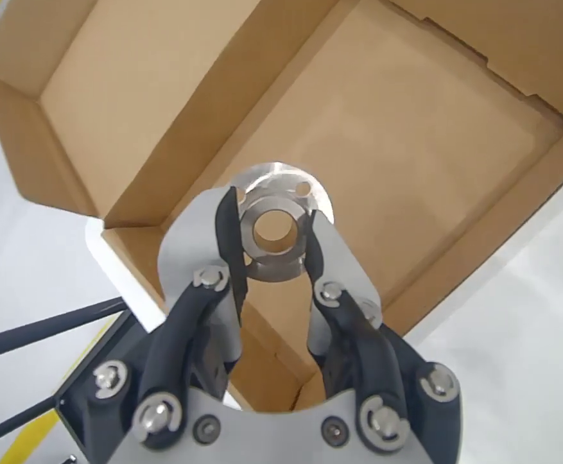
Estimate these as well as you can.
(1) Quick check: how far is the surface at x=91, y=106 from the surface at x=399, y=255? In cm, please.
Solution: about 28.9 cm
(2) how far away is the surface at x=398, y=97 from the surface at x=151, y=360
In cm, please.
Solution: about 24.5 cm
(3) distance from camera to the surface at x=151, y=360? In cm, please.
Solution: about 7.2 cm
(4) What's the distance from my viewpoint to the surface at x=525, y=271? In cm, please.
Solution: about 22.5 cm
